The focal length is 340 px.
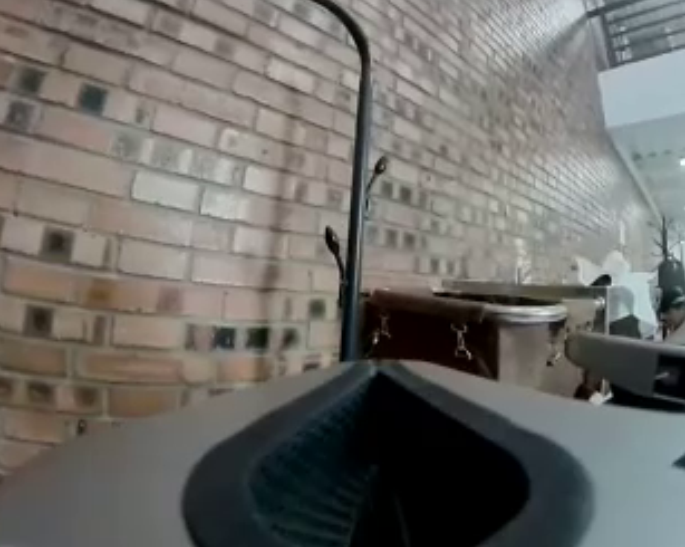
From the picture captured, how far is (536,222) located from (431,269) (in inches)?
32.45

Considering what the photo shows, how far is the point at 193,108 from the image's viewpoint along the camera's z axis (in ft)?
1.825

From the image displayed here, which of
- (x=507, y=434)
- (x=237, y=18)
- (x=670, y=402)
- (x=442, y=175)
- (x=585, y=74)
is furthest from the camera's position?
(x=585, y=74)

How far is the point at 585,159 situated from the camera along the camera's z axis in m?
2.017

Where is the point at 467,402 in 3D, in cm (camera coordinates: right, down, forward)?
(3.2, 3.6, 8.7)

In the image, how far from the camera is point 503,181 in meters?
1.222

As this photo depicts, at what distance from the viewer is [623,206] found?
3001mm

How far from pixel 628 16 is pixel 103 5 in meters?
4.756

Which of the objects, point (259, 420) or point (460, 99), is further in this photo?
point (460, 99)

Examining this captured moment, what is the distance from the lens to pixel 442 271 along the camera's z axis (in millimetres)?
1009

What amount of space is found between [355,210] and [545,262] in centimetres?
141.1

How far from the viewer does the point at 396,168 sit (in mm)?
867

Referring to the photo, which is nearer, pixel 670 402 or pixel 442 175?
pixel 670 402

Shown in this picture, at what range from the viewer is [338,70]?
728 millimetres

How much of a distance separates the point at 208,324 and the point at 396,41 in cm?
89.7

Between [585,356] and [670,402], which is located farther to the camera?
[585,356]

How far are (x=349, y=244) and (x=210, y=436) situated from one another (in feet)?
1.461

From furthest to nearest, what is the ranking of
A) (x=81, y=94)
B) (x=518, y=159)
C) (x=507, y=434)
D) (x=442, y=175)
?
1. (x=518, y=159)
2. (x=442, y=175)
3. (x=81, y=94)
4. (x=507, y=434)

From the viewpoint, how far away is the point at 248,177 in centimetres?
63.7

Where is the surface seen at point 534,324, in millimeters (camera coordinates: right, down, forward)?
(308, 95, 509)

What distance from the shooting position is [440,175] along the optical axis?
3.212 feet

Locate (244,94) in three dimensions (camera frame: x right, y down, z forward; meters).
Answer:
(-0.207, -0.350, 0.609)

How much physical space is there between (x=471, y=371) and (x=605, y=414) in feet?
1.717
